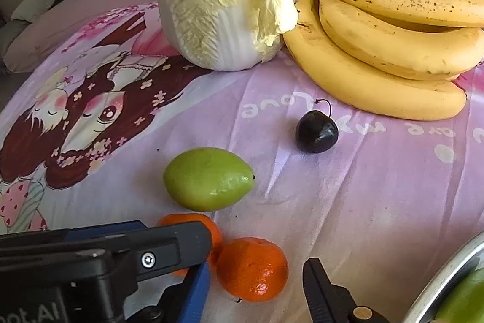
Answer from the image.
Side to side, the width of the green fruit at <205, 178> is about 5.0 cm.
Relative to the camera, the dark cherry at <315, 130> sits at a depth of 15.9 cm.
